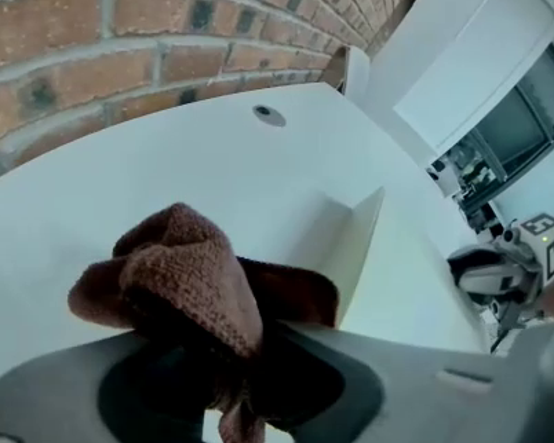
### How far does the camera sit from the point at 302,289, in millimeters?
104 mm.

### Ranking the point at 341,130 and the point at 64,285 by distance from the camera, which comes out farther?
The point at 341,130.

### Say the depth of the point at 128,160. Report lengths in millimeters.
160 mm.

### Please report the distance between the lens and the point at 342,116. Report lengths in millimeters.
502 mm.

